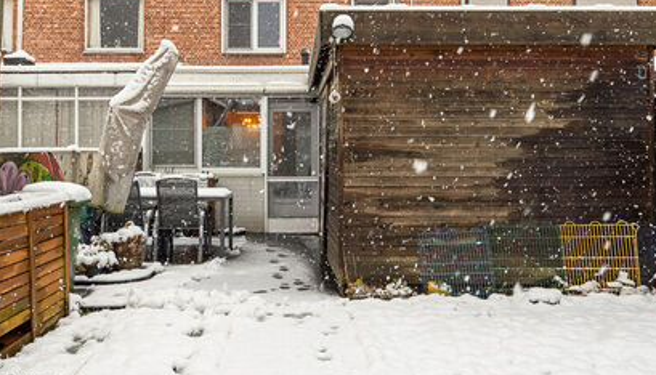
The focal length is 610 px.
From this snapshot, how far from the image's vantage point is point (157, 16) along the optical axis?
43.1ft

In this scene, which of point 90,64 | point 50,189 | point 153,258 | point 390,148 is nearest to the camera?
point 50,189

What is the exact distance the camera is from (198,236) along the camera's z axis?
8.75 m

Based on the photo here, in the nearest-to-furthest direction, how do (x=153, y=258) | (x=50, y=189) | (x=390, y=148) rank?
(x=50, y=189), (x=390, y=148), (x=153, y=258)

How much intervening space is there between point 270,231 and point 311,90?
3.03 metres

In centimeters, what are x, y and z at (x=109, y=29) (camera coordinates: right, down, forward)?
(-501, -361, 1334)

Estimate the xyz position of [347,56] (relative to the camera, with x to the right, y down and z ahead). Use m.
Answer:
(0.19, -1.54, 7.09)

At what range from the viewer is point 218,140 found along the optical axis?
12.3 meters

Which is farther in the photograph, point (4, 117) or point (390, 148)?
point (4, 117)

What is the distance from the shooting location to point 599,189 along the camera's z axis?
7.35m

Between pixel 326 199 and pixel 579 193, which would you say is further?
pixel 326 199

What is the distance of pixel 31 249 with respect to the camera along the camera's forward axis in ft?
16.9

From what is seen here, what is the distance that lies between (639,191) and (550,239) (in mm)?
1163

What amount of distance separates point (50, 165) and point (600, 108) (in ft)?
28.5

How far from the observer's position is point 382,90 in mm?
7149

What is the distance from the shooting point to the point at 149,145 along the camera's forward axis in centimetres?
1206

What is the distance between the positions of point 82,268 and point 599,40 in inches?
266

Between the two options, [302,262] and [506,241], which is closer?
[506,241]

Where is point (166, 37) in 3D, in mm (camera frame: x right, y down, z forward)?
(-3642, -3346, 13118)

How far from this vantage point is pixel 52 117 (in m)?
11.7

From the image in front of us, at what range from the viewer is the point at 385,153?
7.20m

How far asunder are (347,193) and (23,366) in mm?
3801

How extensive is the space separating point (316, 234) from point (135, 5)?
661 cm
